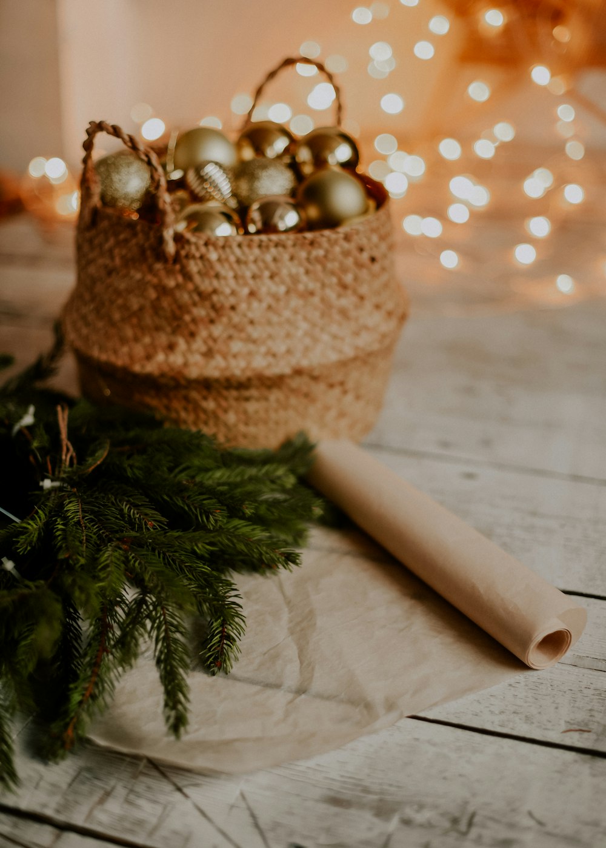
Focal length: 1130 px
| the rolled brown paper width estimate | 2 in |
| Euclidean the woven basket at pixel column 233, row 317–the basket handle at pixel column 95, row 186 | 7 in |
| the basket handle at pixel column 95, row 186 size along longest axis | 5 in |
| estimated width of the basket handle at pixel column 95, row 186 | 3 in |
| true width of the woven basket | 11 in |
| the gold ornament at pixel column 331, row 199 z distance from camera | 39 in |
